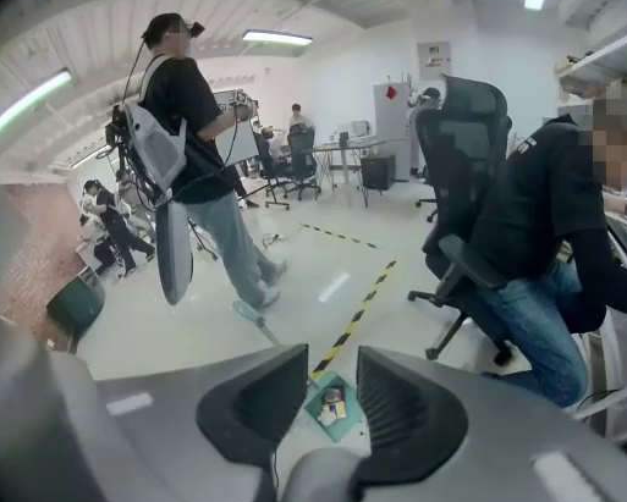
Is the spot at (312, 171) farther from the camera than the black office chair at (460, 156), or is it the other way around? The spot at (312, 171)
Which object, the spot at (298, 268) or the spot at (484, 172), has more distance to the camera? The spot at (298, 268)
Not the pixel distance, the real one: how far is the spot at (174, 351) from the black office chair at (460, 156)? Around 2.07 m
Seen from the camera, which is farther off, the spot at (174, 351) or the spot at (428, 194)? The spot at (428, 194)
